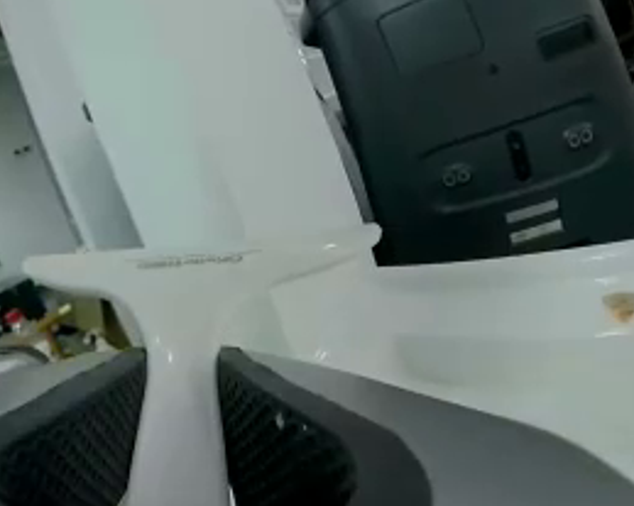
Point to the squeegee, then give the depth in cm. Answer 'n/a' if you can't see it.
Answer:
(187, 282), 12.5 cm
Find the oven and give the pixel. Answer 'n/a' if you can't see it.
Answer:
n/a
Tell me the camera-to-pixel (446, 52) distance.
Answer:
60.5 cm
